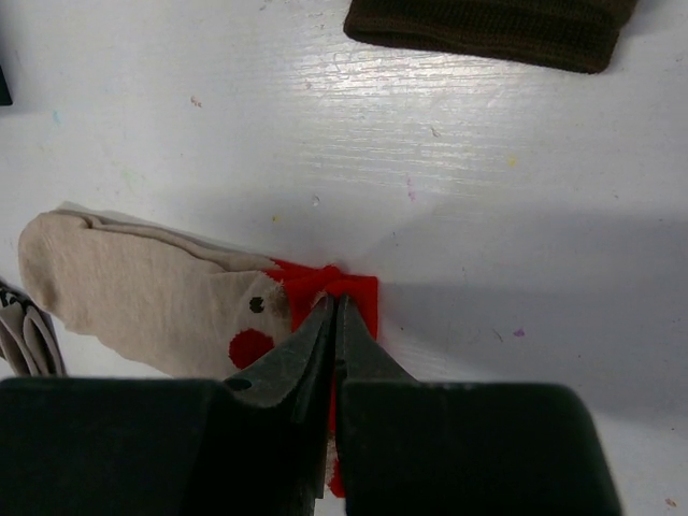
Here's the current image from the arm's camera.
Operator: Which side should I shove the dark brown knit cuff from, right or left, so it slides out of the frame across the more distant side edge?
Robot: Right.
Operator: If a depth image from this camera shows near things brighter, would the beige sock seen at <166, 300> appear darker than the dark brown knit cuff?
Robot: Yes.
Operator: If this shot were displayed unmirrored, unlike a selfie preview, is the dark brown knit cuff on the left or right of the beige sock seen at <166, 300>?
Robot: Right.
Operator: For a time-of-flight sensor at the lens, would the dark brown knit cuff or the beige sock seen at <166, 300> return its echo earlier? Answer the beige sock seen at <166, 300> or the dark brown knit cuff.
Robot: The dark brown knit cuff.
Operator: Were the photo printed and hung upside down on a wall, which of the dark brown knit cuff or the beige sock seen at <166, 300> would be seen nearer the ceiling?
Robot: The beige sock.
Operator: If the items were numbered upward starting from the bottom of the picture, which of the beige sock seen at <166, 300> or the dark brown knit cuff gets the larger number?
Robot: The dark brown knit cuff.
